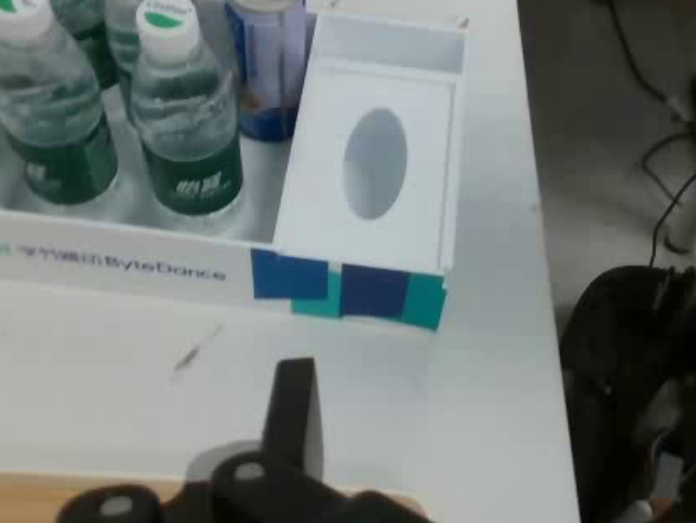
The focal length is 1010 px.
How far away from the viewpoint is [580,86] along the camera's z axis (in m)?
1.553

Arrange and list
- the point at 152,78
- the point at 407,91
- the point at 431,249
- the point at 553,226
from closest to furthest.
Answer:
1. the point at 152,78
2. the point at 431,249
3. the point at 407,91
4. the point at 553,226

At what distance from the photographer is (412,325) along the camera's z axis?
0.661 meters

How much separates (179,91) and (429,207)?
167 millimetres

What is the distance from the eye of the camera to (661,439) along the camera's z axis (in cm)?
101.4

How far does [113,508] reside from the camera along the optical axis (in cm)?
12.8

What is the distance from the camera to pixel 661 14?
1647mm

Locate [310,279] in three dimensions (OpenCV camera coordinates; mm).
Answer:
(-23, 11, 621)

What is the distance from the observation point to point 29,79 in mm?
565

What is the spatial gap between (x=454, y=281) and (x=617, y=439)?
0.437 m

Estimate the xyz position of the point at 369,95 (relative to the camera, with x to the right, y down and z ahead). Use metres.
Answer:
(0.014, -0.109, 0.664)

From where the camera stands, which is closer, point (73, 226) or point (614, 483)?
point (73, 226)

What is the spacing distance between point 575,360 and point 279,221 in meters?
0.563

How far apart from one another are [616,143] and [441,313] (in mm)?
914

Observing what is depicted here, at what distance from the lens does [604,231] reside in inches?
55.63

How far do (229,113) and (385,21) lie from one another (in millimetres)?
157

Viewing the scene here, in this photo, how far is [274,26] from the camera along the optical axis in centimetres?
62.5

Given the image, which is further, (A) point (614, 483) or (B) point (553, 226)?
(B) point (553, 226)

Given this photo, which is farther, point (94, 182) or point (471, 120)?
point (471, 120)

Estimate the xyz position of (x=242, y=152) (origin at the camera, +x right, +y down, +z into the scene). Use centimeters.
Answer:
(-7.4, -7.7, 72.0)

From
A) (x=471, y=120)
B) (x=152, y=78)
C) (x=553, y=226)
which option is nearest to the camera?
(x=152, y=78)

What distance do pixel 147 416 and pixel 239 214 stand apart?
0.504 ft

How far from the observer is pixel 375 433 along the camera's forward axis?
0.626 m
